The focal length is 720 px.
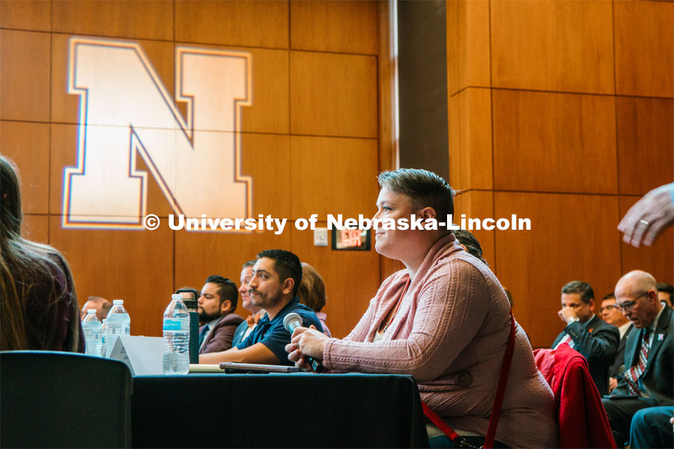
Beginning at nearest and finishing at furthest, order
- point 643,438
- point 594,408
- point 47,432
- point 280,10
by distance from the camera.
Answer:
point 47,432 < point 594,408 < point 643,438 < point 280,10

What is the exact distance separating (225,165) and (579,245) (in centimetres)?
299

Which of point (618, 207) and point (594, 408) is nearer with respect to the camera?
point (594, 408)

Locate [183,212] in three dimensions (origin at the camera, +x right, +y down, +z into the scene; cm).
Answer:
(-131, -11, 614)

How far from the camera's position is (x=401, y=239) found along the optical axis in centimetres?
207

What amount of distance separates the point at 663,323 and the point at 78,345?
11.1 ft

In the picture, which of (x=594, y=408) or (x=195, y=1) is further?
(x=195, y=1)

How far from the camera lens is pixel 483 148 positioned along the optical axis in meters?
5.32

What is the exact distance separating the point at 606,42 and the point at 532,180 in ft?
4.31

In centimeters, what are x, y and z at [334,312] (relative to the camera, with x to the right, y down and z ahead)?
(-2, 78, 639)

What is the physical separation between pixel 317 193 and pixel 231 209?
2.57 ft

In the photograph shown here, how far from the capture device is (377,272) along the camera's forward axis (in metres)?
6.58

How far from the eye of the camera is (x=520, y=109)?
546 centimetres

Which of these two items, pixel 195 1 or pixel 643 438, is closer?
pixel 643 438

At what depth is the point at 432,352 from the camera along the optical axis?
1.80 m

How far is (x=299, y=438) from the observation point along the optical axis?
1.59 metres

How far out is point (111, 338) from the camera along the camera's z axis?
7.13 ft

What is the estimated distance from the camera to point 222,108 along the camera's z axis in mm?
6324

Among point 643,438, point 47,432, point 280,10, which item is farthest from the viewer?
point 280,10

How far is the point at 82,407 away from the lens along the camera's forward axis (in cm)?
134

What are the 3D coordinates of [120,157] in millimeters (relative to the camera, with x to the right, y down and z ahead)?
(-1818, -562, 6047)

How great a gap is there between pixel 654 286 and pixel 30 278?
11.7ft

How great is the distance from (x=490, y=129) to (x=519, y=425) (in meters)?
3.77
